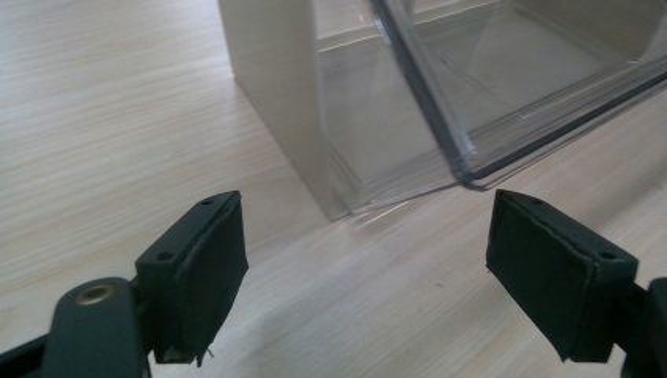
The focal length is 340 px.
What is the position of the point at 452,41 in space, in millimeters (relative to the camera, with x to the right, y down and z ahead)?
(89, -111, 256)

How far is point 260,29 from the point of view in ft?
0.475

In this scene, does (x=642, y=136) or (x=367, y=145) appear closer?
(x=367, y=145)

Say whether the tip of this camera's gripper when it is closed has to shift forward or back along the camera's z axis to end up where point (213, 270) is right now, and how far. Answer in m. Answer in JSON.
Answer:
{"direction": "back", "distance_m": 0.035}

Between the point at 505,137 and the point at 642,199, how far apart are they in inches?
2.99

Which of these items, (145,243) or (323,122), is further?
(145,243)

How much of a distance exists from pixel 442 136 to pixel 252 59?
0.125 metres

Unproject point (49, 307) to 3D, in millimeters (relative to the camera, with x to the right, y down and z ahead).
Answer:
(-111, 46, 132)

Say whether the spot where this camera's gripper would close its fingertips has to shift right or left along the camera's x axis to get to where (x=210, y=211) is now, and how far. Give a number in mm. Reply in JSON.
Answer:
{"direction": "left", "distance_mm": 40}

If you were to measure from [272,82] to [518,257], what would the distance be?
122 mm

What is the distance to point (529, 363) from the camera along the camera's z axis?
0.427 feet

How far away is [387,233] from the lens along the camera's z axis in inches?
6.29

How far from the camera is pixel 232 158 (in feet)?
0.594

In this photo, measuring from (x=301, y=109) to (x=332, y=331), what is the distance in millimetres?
89

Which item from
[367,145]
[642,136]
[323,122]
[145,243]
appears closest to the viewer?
[323,122]

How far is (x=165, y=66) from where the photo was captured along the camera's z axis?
22.3cm

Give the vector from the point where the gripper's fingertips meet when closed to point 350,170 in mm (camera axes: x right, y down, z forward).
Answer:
(-1, -17, 58)

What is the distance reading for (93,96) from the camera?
202mm

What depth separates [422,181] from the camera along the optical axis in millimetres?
179

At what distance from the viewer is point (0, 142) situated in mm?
178

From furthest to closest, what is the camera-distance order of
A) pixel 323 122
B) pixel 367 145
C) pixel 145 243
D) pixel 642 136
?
pixel 642 136 → pixel 367 145 → pixel 145 243 → pixel 323 122

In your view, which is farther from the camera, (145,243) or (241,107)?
(241,107)

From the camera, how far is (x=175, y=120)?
195mm

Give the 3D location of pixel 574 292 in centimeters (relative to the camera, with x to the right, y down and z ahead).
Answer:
(4.9, 2.1, 6.9)

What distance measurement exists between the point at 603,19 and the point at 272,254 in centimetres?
30.2

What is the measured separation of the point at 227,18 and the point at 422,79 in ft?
0.477

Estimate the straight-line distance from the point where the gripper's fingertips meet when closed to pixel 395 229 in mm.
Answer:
53
